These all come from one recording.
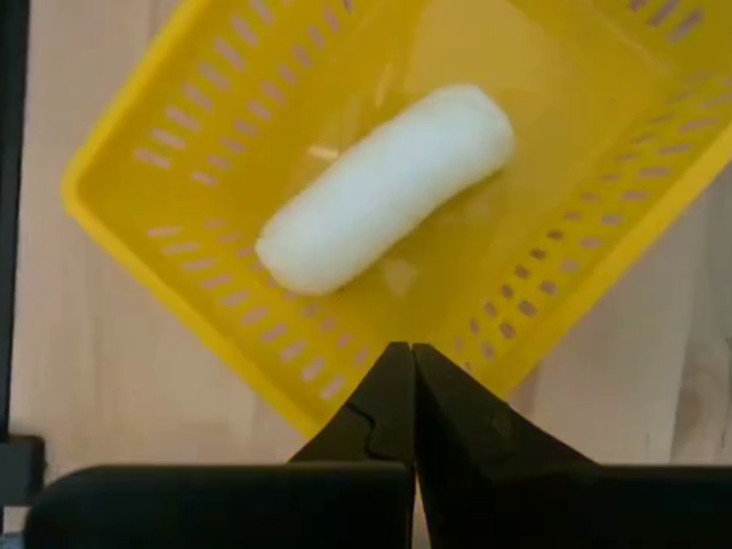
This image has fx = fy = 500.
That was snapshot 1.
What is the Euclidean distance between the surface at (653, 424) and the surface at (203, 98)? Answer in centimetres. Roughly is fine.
around 17 centimeters

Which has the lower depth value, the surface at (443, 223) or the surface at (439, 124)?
the surface at (439, 124)

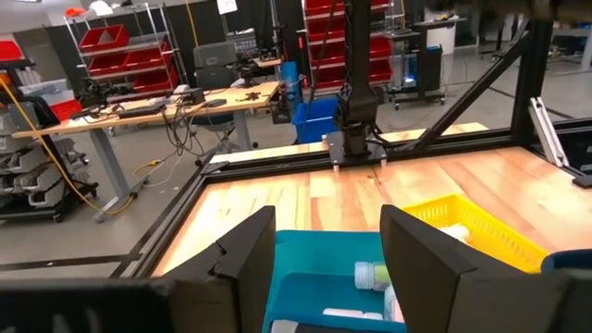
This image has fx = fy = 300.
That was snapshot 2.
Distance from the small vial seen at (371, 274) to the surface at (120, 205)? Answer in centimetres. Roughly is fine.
around 269 centimeters

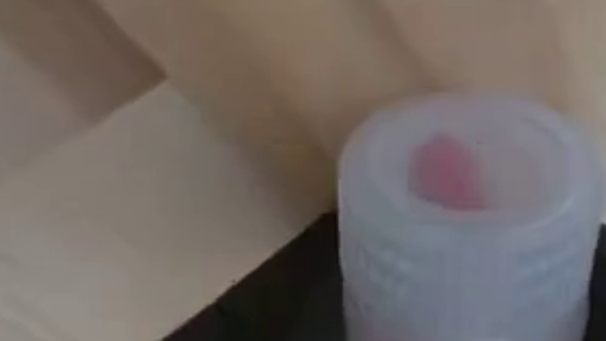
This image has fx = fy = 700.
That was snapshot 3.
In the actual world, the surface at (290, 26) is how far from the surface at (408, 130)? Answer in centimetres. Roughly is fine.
around 2 centimeters

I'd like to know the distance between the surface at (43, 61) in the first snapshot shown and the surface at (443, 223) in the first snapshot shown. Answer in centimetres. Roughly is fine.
around 16 centimeters

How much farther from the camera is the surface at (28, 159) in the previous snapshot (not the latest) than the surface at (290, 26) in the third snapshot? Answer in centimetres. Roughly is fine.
213 centimeters

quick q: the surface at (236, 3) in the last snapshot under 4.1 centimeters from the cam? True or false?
false

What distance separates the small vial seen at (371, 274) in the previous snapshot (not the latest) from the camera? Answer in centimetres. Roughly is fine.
around 35 centimeters

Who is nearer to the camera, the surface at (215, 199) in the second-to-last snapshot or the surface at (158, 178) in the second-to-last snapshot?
the surface at (215, 199) in the second-to-last snapshot

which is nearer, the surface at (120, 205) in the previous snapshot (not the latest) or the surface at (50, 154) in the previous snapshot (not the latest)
the surface at (50, 154) in the previous snapshot (not the latest)

